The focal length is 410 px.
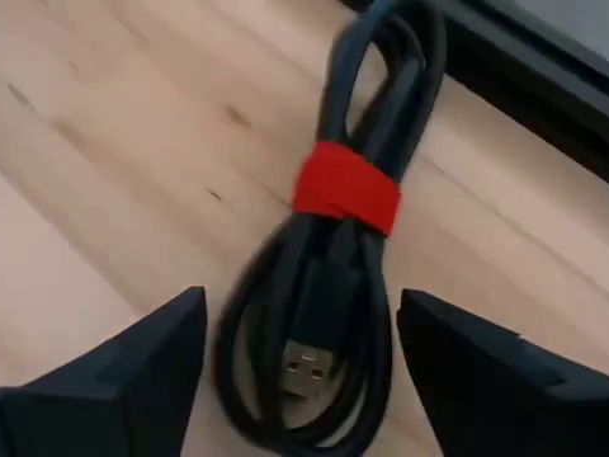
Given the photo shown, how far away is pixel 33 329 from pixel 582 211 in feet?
0.557

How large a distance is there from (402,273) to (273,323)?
1.82 inches

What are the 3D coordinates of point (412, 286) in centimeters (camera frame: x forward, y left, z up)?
(12.4, -3.1, -1.7)

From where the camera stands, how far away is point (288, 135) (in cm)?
13.8

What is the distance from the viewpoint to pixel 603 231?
0.136 metres

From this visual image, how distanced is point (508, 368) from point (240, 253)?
0.251ft

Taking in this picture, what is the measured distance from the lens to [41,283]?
0.114 meters

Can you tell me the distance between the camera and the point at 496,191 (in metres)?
0.138

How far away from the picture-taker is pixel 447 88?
0.493 ft

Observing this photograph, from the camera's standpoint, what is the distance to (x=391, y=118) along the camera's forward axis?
11.9cm

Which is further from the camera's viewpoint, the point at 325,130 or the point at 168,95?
the point at 168,95

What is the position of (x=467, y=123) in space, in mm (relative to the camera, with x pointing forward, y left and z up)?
(146, -55, 36)

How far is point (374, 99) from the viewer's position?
13.1cm

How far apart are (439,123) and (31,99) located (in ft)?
0.462

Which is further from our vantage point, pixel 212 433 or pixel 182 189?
pixel 182 189

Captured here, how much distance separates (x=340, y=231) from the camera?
10.5 centimetres
